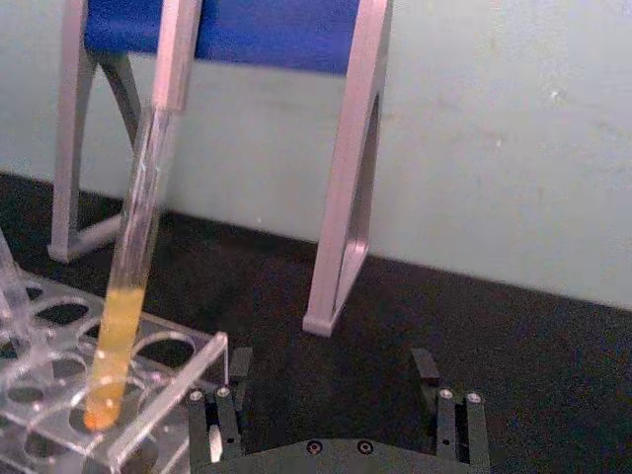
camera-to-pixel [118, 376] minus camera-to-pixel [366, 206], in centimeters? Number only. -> -24.0
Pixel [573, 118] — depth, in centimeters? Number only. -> 36.8
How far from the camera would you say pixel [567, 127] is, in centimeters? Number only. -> 37.2
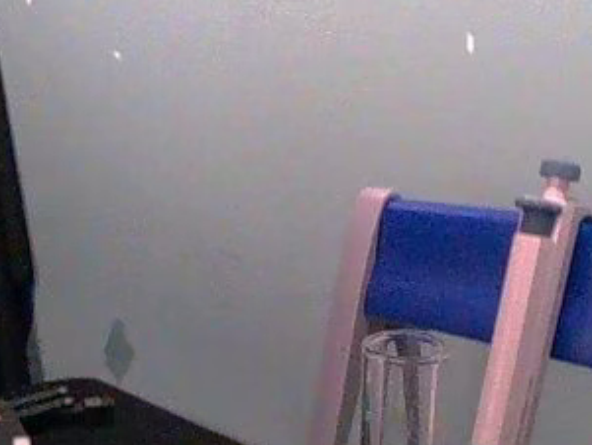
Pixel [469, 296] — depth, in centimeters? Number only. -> 38.5
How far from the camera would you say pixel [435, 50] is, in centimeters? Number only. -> 52.9
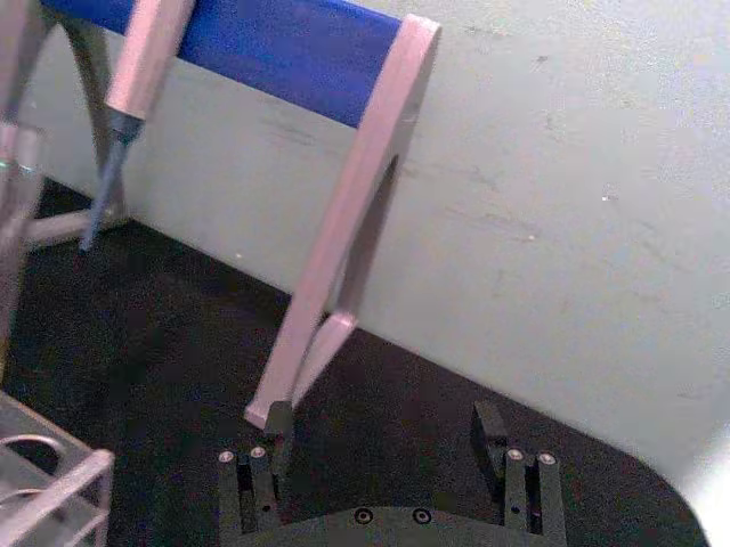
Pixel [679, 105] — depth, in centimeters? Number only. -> 32.2
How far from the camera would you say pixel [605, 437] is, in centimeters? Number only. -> 42.3
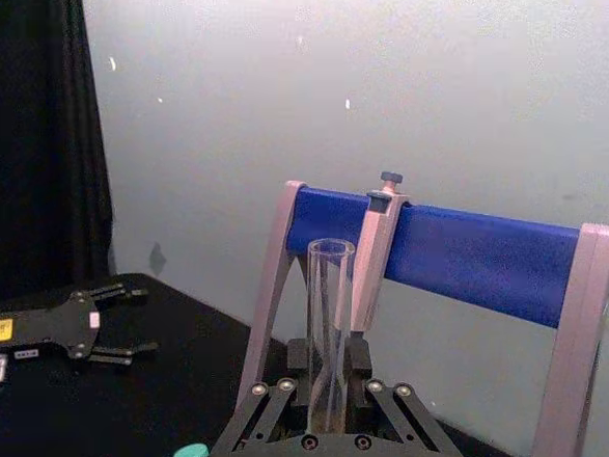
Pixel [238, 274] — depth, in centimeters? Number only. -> 69.2
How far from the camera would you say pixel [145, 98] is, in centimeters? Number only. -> 79.1
